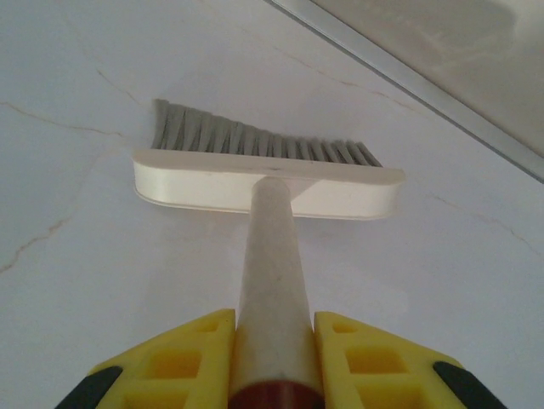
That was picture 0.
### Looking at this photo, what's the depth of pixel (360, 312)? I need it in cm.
26.4

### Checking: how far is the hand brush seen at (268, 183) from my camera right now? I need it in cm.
17.0

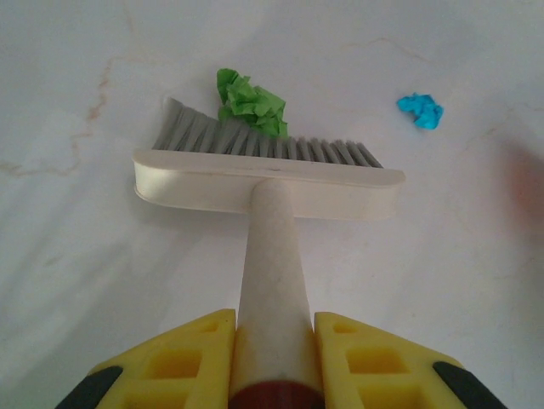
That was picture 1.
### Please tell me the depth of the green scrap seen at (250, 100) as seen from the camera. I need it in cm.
24.0

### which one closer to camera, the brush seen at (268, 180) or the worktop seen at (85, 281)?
brush

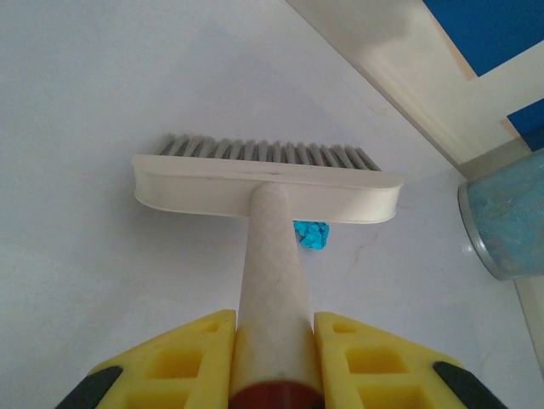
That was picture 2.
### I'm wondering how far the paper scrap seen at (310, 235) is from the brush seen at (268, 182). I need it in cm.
14.6

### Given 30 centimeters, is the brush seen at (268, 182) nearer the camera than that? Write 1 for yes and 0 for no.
1

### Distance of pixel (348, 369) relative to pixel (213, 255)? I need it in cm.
19.0

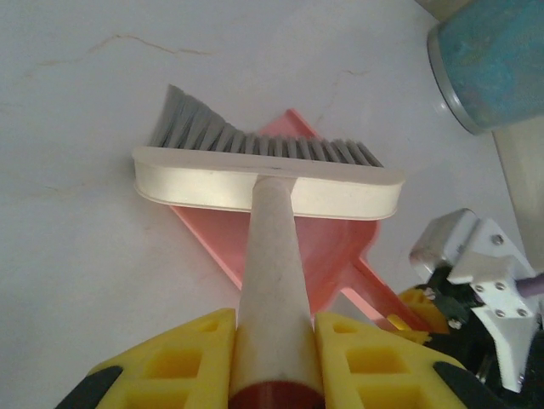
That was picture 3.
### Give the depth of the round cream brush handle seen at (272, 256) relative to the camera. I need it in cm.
11.5

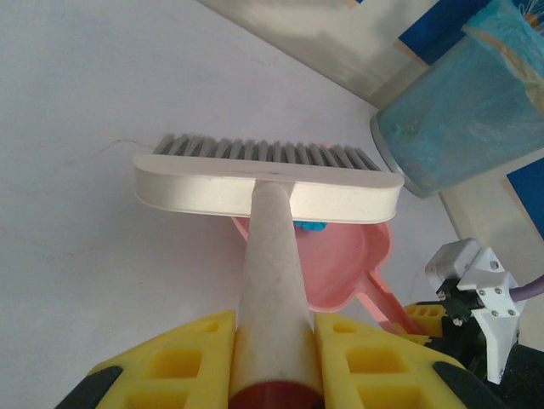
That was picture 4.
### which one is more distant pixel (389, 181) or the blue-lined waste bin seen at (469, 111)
blue-lined waste bin seen at (469, 111)

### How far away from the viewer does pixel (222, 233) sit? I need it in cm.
31.8

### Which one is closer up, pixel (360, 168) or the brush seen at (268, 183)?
brush seen at (268, 183)

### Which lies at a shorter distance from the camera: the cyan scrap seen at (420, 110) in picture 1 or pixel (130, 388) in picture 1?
pixel (130, 388) in picture 1

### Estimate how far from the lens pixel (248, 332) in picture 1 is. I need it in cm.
8.4

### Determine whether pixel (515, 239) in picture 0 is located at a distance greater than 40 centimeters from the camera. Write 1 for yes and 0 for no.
0

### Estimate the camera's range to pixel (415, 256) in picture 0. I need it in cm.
28.0

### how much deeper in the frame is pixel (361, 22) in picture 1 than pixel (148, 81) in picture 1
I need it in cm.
10.1

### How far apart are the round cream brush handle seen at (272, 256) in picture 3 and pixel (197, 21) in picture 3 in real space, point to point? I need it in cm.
22.5

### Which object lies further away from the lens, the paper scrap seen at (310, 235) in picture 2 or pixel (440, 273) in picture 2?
pixel (440, 273) in picture 2

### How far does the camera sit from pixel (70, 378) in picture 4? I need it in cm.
19.7

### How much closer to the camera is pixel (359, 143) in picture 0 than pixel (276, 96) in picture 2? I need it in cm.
10.5

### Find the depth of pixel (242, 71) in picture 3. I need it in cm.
27.7

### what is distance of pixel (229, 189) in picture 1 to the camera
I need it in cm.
17.7

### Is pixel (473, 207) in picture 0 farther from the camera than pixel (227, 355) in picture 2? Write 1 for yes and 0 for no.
1

